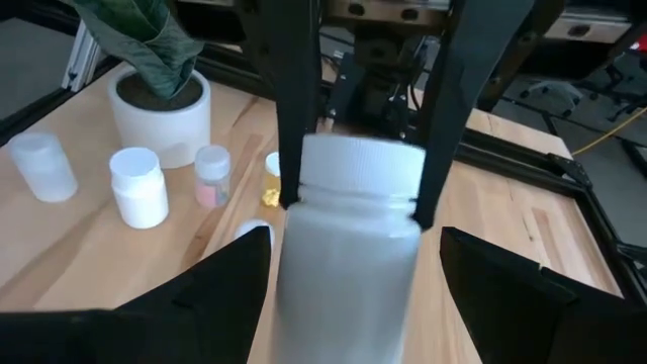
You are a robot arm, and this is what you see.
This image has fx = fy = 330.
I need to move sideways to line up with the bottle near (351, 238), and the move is 5 millimeters left.
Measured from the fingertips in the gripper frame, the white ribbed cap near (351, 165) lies 5 millimeters left, 30 millimeters up and 15 millimeters back.
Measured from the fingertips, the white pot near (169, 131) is 280 millimeters away.
